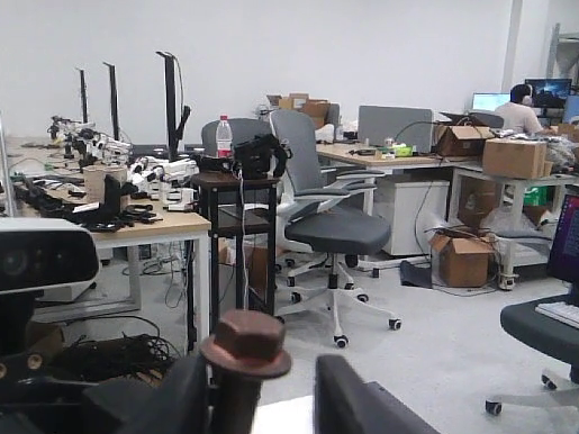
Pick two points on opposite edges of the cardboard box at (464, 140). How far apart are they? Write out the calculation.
Physical span ≈ 18.9 cm
Opposite edges: (464, 126), (464, 155)
Span in pixels = 155 - 126 = 29 px
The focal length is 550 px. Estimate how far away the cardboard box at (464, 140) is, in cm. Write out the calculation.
Distance from the camera = focal length × physical span / span in pixels = 550 × 18.9 / 29 = 358.4 cm
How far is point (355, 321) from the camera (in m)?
2.771
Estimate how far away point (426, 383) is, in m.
2.199
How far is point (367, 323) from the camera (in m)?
2.756
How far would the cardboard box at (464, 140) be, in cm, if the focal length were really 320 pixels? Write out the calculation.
Distance from the camera = focal length × physical span / span in pixels = 320 × 18.9 / 29 = 208.6 cm
